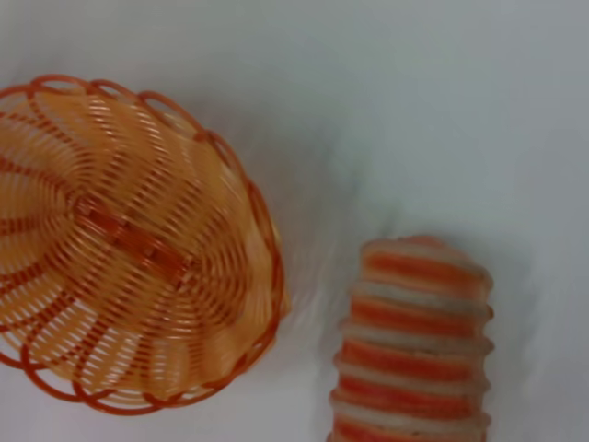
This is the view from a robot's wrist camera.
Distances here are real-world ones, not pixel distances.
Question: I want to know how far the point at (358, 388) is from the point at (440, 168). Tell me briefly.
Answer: Estimated: 10.4cm.

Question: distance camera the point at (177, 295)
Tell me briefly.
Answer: 26.9cm from the camera.

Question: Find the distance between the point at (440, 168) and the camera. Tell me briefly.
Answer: Maybe 25.3cm.

